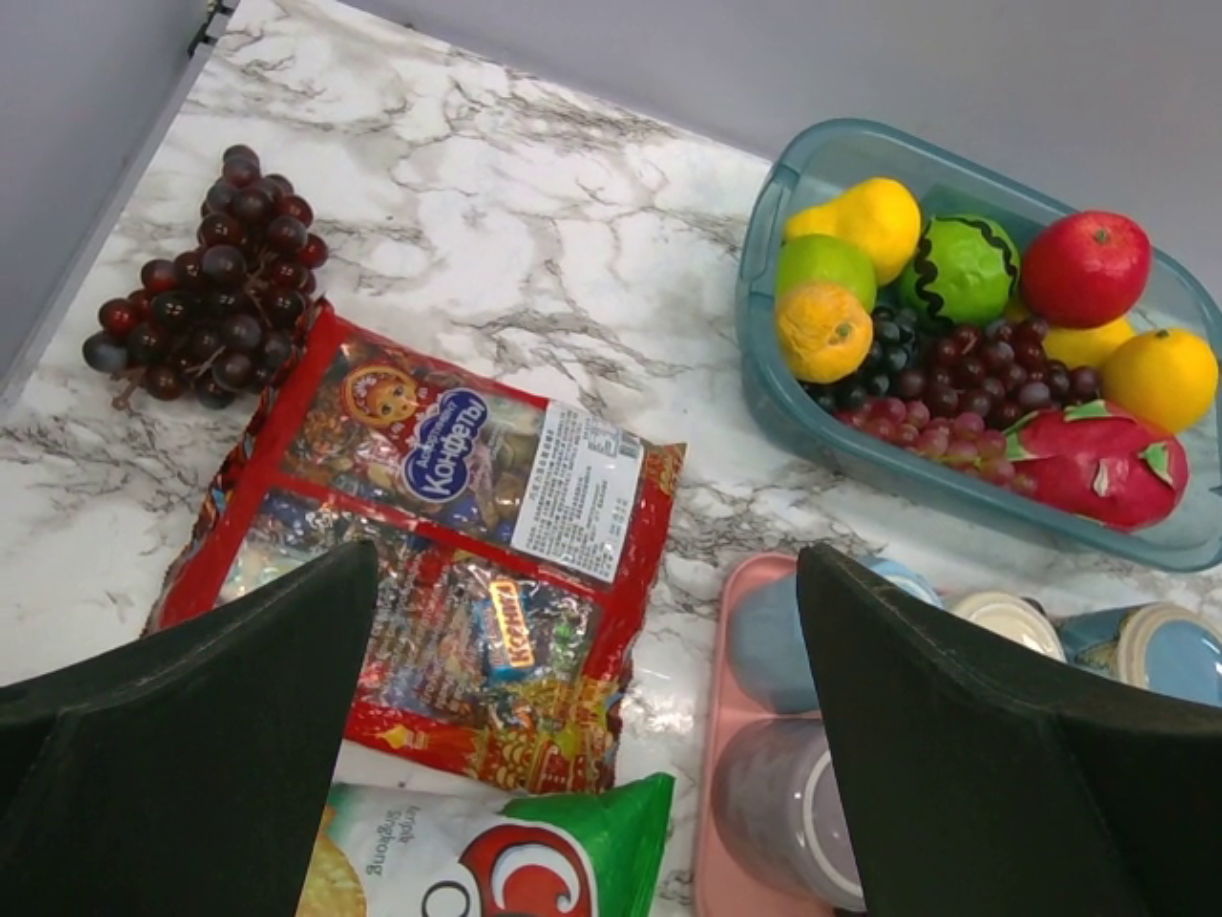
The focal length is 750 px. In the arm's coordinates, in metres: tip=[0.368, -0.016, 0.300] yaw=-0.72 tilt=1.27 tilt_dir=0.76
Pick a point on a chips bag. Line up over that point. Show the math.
Chips bag: at (516, 514)
Spot straight below the gripper: (465, 684)
Offset right in the image ≈ 0.019 m
Offset up in the image ≈ 0.083 m
Image right, in the arm's axes = (cos(yaw), sin(yaw)) = (cos(-0.72), sin(-0.72)) = (0.752, -0.659)
Image up, in the arm's axes = (-sin(yaw), cos(yaw)) = (0.659, 0.752)
Move = offset right × image right + offset up × image up = 0.019 × (0.752, -0.659) + 0.083 × (0.659, 0.752) = (0.069, 0.050) m
Target = tip + move = (0.368, -0.016) + (0.069, 0.050) = (0.437, 0.034) m
Length of the move = √(0.069² + 0.050²) = 0.085 m
Lined up to begin with (within 0.02 m)? 0.085 ≥ 0.02, so no
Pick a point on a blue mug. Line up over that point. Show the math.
Blue mug: at (770, 663)
Spot straight below the gripper: (465, 684)
Offset right in the image ≈ 0.160 m
Offset up in the image ≈ 0.012 m
Image right, in the arm's axes = (cos(yaw), sin(yaw)) = (cos(-0.72), sin(-0.72)) = (0.752, -0.659)
Image up, in the arm's axes = (-sin(yaw), cos(yaw)) = (0.659, 0.752)
Move = offset right × image right + offset up × image up = 0.160 × (0.752, -0.659) + 0.012 × (0.659, 0.752) = (0.128, -0.096) m
Target = tip + move = (0.368, -0.016) + (0.128, -0.096) = (0.496, -0.112) m
Length of the move = √(0.128² + (-0.096)²) = 0.160 m
Lined up to begin with (within 0.02 m)? 0.160 ≥ 0.02, so no
